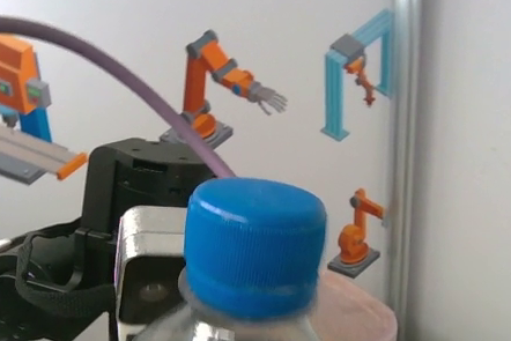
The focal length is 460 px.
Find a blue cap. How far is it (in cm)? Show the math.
Position in the image: (254, 232)
Edge pixels: (185, 239), (321, 258)
Size in pixels = sqrt((321 - 185)**2 + (258 - 239)**2) = 137 px
Real size ~ 2.6 cm
Depth = focal length * real size / size in pixels = 460 * 2.6 / 137 = 8.7 cm
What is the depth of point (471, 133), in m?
0.801
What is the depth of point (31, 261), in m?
0.255
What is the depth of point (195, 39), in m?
0.704
